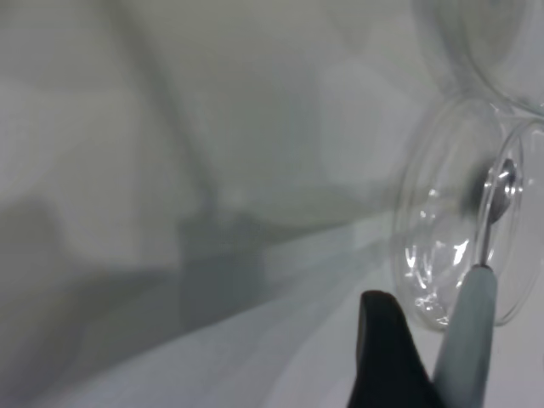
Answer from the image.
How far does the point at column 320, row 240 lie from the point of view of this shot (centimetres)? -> 15.4 cm
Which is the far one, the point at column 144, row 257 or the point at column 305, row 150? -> the point at column 305, row 150
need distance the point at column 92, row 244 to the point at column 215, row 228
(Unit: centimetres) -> 3.1 cm
